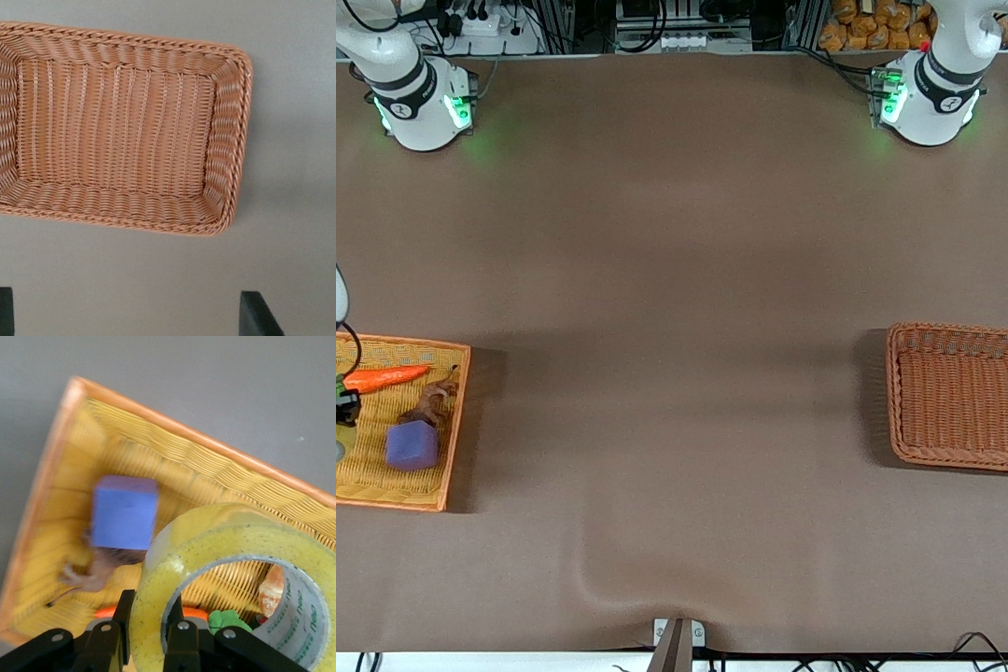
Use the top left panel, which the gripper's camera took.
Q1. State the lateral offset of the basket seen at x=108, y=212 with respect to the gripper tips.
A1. 4.7 cm to the left

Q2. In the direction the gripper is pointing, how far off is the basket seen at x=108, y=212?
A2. about 35.3 cm

